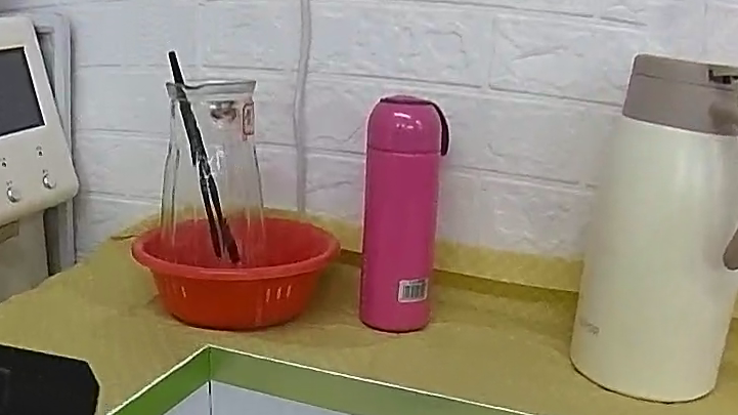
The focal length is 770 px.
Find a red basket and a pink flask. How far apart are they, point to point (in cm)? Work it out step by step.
Red basket: at (197, 294), depth ≈ 63.2 cm
Pink flask: at (407, 132), depth ≈ 60.2 cm
Offset across the image ≈ 21.6 cm
Depth offset = 63.2 - 60.2 = 3.0 cm
Total distance = √(offset across the image² + depth offset²) = √(21.6² + 3.0²) = 21.8 cm
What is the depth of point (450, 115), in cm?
66.3
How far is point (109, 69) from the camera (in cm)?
81.1
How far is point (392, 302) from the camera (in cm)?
64.9
